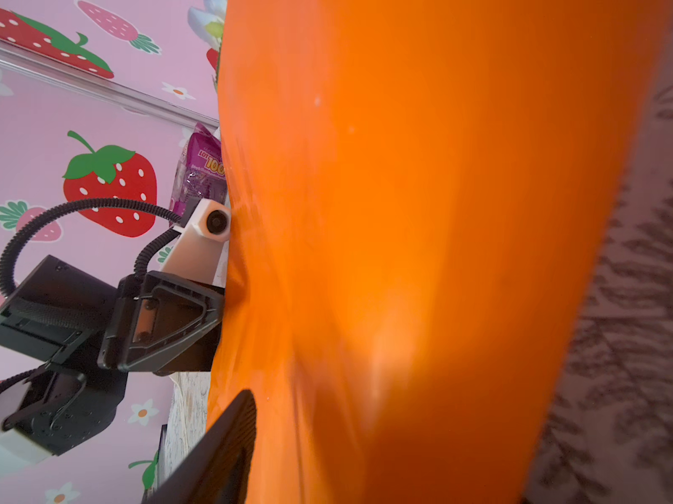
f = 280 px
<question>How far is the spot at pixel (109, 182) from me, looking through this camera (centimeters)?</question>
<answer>I'd say 61.6 centimeters.</answer>
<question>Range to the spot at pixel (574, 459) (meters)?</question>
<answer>Maybe 0.065 meters.</answer>
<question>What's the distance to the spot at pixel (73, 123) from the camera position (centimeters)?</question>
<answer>I'd say 57.3 centimeters.</answer>
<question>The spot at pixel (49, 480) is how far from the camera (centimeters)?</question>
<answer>Estimated at 63.3 centimeters.</answer>
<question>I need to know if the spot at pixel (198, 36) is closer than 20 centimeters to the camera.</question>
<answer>no</answer>
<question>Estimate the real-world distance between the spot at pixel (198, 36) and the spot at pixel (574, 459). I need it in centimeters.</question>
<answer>Approximately 49.5 centimeters.</answer>
